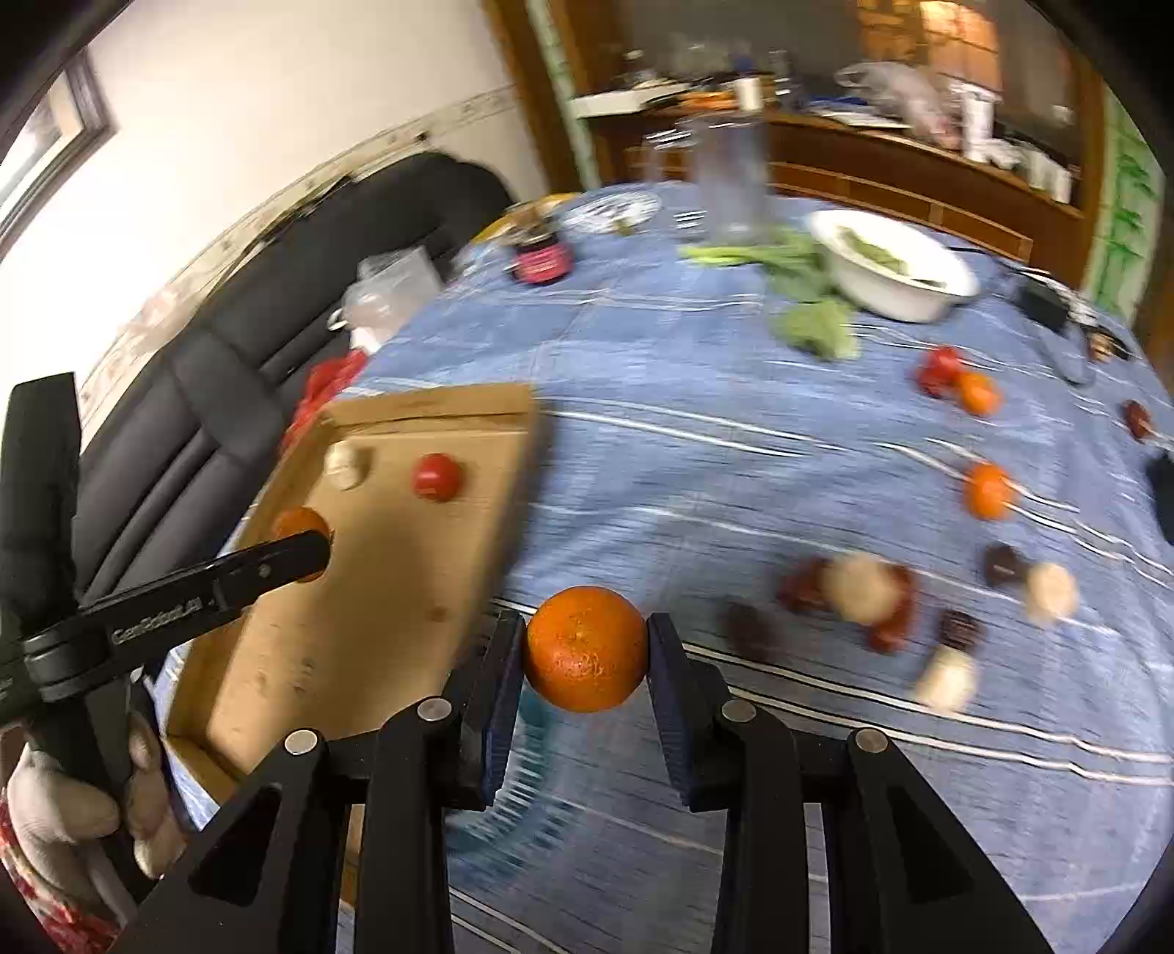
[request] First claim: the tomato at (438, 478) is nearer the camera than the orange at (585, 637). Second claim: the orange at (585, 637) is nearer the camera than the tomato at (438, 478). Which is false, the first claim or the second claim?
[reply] The first claim
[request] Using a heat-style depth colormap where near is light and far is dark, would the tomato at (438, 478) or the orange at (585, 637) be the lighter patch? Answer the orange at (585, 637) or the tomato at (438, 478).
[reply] The orange
